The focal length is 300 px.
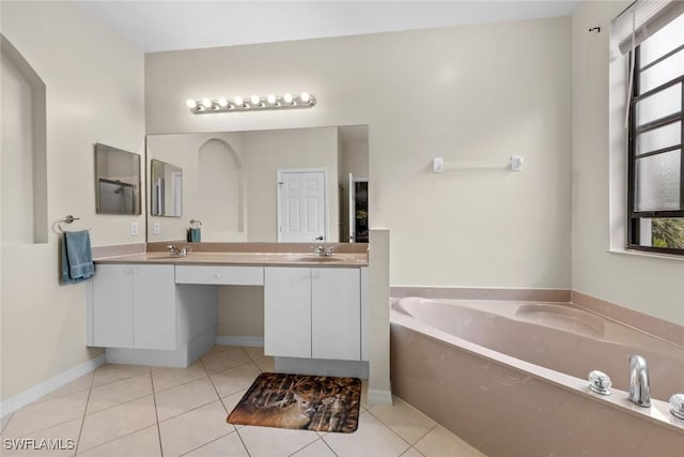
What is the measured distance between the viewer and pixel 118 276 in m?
2.09

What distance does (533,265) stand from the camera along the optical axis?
218 centimetres

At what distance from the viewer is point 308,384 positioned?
1.92 meters

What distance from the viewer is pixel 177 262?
6.75 ft

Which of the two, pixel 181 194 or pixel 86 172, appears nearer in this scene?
pixel 86 172

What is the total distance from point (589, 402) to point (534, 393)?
182 millimetres

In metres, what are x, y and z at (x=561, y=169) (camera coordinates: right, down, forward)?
(1.56, -0.42, 2.13)

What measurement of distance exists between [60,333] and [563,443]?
2742 mm

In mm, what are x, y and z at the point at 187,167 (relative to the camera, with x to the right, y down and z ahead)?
(-1328, -524, 2576)

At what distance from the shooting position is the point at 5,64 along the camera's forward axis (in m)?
1.71

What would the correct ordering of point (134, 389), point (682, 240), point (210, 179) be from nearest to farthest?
point (682, 240) → point (134, 389) → point (210, 179)

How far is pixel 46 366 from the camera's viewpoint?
1835 mm

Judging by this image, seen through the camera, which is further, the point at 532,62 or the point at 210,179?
the point at 210,179

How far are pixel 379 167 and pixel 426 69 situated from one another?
0.80 metres

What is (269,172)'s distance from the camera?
2.43m

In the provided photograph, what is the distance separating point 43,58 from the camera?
1809 millimetres

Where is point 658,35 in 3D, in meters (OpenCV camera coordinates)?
(1.70, -1.03, 1.61)

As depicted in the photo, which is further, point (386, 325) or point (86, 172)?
point (86, 172)

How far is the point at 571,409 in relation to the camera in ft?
3.49

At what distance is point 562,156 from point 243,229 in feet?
8.13

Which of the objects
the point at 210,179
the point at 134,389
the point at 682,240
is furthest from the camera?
the point at 210,179

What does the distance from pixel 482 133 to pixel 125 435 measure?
2805 millimetres

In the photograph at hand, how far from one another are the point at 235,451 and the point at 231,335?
1308 mm
